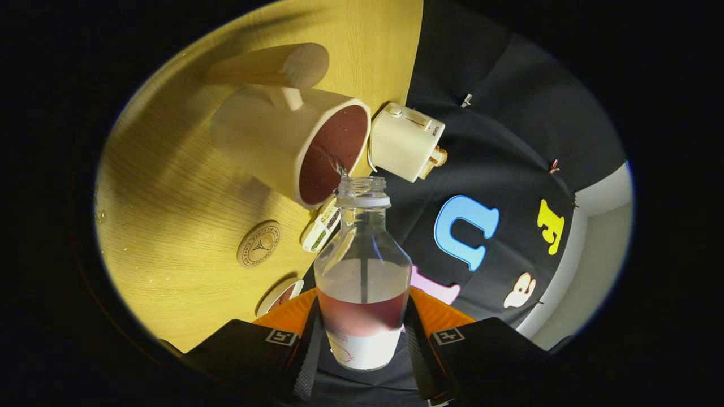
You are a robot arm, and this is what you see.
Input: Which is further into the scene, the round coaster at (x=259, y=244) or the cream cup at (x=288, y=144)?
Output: The round coaster is the farther one.
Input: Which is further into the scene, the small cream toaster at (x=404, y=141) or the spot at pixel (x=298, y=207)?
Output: The small cream toaster at (x=404, y=141) is the farther one.
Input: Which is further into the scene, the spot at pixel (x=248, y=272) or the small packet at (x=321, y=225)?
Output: The small packet at (x=321, y=225) is the farther one.
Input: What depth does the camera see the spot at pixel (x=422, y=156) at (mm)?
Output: It's 406 millimetres away.
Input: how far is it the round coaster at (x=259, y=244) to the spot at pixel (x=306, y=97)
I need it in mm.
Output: I get 237 millimetres.
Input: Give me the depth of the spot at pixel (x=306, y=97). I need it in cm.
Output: I'd say 7.7 centimetres.
